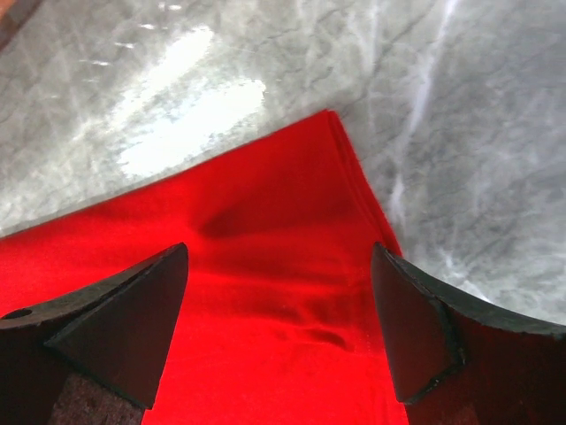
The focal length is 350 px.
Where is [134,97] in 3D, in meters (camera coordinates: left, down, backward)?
(0.066, -0.048, -0.147)

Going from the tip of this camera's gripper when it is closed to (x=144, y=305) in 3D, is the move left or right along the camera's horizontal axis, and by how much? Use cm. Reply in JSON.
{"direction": "left", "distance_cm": 3.9}

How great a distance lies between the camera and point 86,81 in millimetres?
149

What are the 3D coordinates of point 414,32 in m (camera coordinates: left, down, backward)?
(-0.042, -0.060, -0.117)

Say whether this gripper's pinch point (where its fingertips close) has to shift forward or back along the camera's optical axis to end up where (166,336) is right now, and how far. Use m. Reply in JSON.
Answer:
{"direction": "back", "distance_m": 0.025}

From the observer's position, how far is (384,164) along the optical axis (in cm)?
13.7

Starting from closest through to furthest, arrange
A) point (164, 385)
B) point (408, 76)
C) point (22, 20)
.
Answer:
point (408, 76)
point (22, 20)
point (164, 385)

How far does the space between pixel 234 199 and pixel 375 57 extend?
0.263 ft

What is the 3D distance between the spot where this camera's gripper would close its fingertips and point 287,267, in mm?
17

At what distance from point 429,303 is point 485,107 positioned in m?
0.077

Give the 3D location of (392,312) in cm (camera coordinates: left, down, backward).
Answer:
(-3.5, 3.4, -11.7)

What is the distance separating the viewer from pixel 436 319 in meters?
0.081

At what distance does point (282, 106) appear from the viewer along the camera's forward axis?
136 mm

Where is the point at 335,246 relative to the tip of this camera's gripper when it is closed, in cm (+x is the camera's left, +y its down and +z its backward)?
(-2.5, -0.3, -0.4)

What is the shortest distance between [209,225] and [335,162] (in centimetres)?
6.6

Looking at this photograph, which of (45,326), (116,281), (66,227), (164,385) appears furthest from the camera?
(164,385)

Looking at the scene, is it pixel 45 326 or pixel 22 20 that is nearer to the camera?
pixel 45 326

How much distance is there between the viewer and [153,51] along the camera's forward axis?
13.8 cm

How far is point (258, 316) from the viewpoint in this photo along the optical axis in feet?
0.578

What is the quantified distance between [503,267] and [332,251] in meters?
0.072

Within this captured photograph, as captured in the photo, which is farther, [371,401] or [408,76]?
[371,401]

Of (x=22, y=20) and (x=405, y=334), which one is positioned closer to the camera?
(x=405, y=334)

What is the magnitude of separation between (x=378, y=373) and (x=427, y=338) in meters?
0.105

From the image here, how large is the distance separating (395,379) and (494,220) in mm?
73

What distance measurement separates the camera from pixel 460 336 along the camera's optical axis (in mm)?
70

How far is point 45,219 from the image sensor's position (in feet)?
0.609

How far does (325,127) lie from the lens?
0.441 ft
